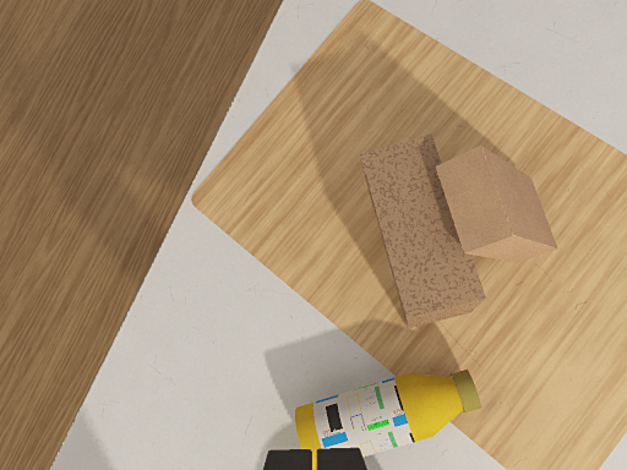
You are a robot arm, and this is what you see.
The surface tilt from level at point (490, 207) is 27 degrees.
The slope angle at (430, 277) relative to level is 0 degrees.
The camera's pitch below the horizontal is 73 degrees.
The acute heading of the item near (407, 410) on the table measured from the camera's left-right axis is 16 degrees.
